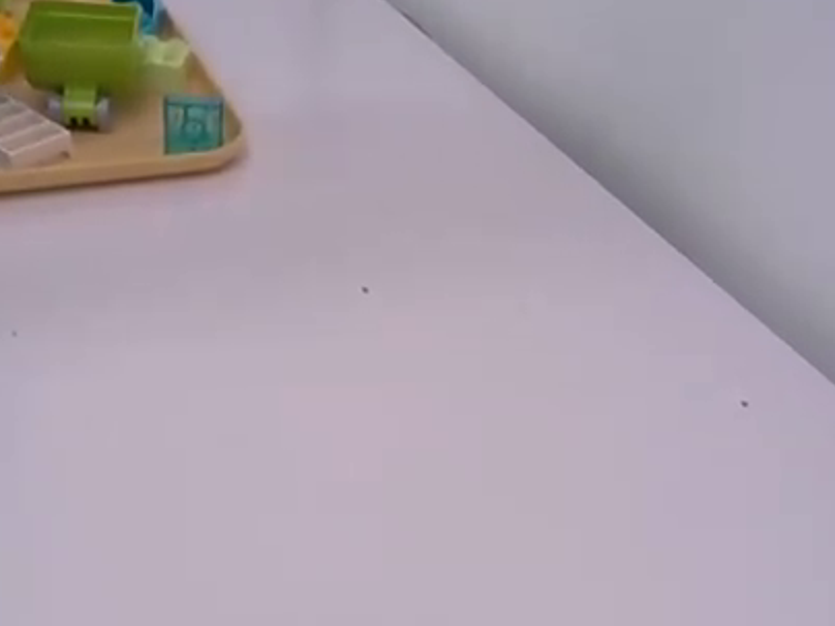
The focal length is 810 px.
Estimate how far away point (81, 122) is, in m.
0.460
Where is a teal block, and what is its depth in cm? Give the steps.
Position in the image: (195, 120)
Endpoints: (164, 124), (222, 124)
Size in pixels = 222 - 164 = 58 px
Actual size: about 3.3 cm
Distance from the camera = focal length * actual size / size in pixels = 810 * 3.3 / 58 = 46.1 cm
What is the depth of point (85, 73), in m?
0.449
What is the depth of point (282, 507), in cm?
28.8
